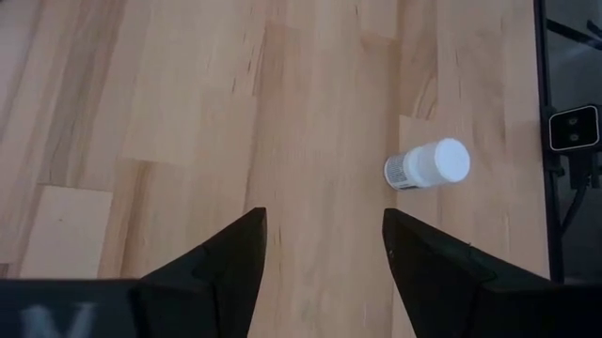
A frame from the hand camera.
Can you estimate how wide the small bottle at pixel (428,164) actually is? -> Approximately 32 mm
Determine the length of the small bottle at pixel (428,164). -> Approximately 73 mm
Please tell me the depth of the small bottle at pixel (428,164) as seen from the camera. -> Approximately 231 mm
